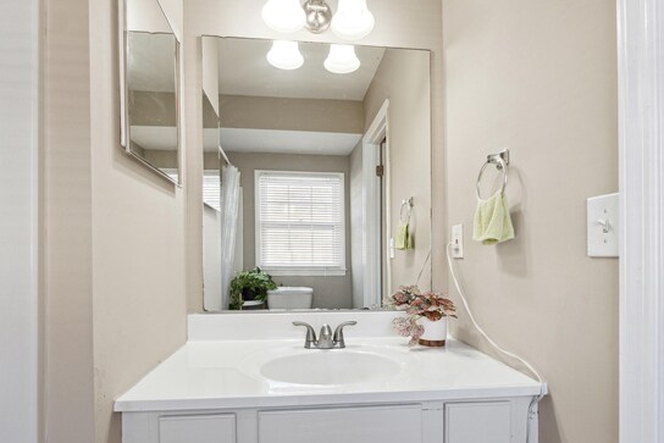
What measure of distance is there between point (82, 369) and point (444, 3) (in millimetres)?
1663

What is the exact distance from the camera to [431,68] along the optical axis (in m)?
1.62

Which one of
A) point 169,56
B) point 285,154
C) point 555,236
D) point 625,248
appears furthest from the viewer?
point 285,154

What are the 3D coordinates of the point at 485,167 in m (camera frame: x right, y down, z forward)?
(0.47, -0.17, 1.27)

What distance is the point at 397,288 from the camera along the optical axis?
158 cm

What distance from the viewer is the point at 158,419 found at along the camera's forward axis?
2.91 ft

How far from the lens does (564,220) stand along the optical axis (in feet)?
3.05

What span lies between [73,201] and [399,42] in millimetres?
1296

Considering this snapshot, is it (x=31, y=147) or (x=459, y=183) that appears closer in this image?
(x=31, y=147)

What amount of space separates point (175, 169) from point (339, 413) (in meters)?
0.87

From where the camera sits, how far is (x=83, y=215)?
791 mm

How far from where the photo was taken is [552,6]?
0.97 m

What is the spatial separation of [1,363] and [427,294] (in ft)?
3.71

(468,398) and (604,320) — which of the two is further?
(468,398)

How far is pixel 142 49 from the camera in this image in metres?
1.06

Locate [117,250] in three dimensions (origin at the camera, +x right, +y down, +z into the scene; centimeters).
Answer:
(-48, 7, 91)

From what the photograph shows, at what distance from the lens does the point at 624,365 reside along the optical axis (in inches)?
29.1

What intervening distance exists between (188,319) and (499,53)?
1.32 m

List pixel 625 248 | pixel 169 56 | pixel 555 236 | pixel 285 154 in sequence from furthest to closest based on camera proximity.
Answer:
pixel 285 154 > pixel 169 56 > pixel 555 236 > pixel 625 248

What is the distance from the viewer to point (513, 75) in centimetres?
113

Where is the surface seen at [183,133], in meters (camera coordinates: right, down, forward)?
(-0.53, -0.31, 1.46)

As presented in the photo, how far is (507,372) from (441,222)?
0.65m

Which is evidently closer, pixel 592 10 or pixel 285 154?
pixel 592 10
